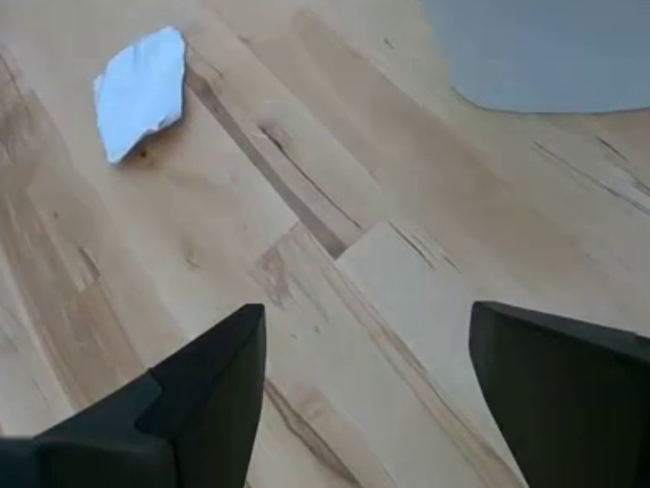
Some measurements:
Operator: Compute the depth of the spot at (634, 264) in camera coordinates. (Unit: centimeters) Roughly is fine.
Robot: 23 centimeters
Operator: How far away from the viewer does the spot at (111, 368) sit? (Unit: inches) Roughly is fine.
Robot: 12 inches
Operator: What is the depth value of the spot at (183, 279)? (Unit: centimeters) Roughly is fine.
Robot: 31 centimeters
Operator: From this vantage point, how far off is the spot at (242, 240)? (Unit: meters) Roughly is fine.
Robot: 0.30 meters
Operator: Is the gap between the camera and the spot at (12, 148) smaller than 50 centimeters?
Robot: Yep
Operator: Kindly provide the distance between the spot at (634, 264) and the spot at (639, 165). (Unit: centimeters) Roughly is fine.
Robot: 5 centimeters
